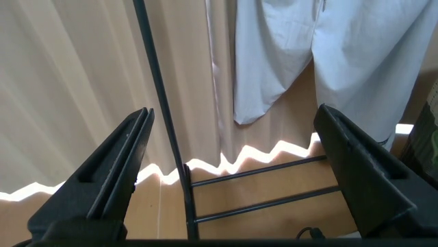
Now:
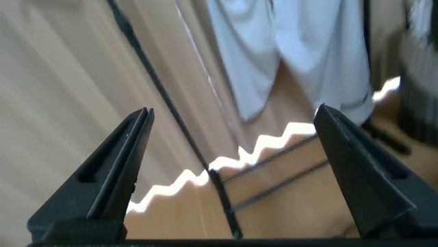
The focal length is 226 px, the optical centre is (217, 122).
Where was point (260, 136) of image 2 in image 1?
[246, 146]
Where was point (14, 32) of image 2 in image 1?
out of view
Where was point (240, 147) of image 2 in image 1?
[222, 154]
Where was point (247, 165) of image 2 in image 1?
[225, 172]
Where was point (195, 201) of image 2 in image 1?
[155, 199]
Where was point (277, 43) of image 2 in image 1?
[313, 44]
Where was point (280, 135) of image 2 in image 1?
[269, 150]
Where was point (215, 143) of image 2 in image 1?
[197, 141]
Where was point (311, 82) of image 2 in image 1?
[335, 101]
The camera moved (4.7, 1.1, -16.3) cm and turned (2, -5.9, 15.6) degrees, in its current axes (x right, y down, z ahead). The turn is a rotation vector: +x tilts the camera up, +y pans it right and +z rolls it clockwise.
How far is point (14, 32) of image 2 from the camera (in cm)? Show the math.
Same point in image 1: out of view, so can't triangulate
Estimated depth: about 71.0 cm
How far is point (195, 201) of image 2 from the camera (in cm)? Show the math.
Same point in image 1: (155, 199)
Lens distortion: small
Corrected for the turn = (155, 199) rotated by (-2, 5.9, -15.6) degrees = (202, 217)
Shift in y = 217 - 201 = 16 px
Pixels from centre = 217 - 122 = 95 px
Depth = (focal length * move down - pixels from centre * move ahead) / shift = (226 * 1.1 - 95 * (-16.3)) / 16 = (248.6 - (-1548.5)) / 16 = 1797.1 / 16 = 112.3 cm
